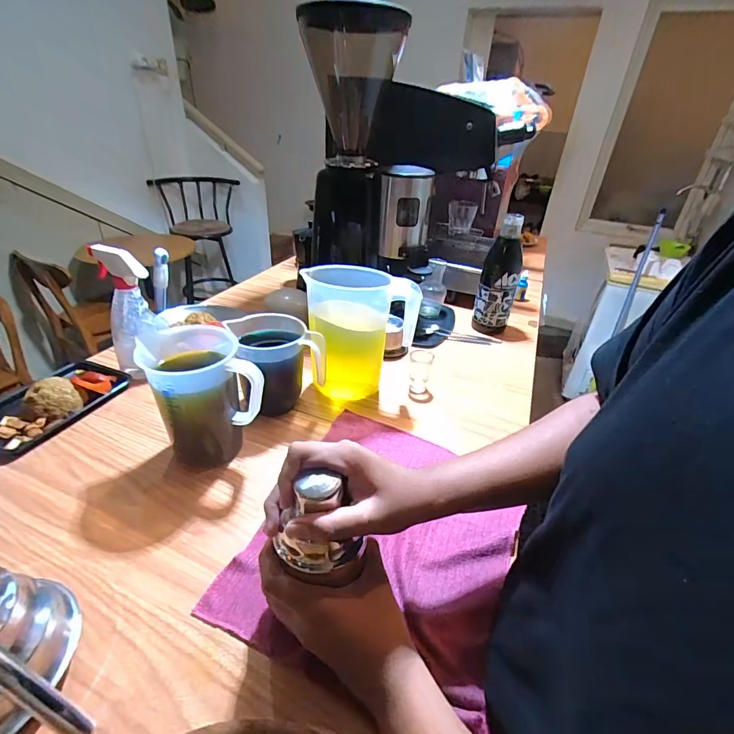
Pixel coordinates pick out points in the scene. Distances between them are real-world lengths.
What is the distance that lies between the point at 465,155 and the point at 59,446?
3.232 feet

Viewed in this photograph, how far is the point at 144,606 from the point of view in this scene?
0.388 m

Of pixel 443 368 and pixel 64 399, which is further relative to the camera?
pixel 443 368

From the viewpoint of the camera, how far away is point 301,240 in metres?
0.997

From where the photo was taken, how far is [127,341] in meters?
0.677

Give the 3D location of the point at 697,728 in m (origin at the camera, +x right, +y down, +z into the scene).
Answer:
(0.121, 0.132, 0.143)

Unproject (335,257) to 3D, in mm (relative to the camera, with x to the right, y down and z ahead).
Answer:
(-107, -377, 1346)

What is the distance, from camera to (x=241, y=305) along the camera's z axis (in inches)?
39.86

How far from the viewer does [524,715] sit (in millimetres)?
263

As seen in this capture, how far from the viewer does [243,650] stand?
0.361 metres

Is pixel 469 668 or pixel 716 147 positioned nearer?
pixel 469 668

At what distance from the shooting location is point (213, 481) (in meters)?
0.522

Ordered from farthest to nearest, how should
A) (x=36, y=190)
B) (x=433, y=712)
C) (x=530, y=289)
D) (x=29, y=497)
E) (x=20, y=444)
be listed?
(x=36, y=190)
(x=530, y=289)
(x=20, y=444)
(x=29, y=497)
(x=433, y=712)

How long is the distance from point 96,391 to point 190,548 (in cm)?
34.5

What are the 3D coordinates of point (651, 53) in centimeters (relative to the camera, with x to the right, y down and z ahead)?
(146.0, -160.9, 200.9)

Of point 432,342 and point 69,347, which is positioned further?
point 69,347

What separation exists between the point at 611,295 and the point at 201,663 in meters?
2.127

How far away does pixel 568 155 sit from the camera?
93.93 inches

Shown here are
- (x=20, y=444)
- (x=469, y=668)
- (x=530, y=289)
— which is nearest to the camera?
(x=469, y=668)

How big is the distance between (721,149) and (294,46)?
7.692 feet

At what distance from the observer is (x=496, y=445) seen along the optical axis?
0.396 meters

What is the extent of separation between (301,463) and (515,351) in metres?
0.689

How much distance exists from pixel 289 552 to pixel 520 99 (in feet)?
4.370
